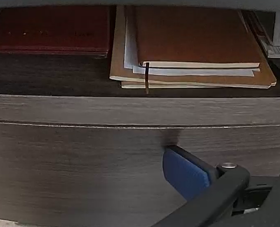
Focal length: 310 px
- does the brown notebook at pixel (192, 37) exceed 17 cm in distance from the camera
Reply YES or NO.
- YES
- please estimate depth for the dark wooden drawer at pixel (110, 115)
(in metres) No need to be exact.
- about 0.13 m
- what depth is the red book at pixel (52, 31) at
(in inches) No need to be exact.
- about 14 in
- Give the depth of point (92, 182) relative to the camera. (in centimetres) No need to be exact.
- about 17 cm
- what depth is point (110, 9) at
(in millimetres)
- about 382 mm
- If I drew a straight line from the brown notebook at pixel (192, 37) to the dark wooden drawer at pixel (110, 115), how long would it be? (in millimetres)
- about 241 mm
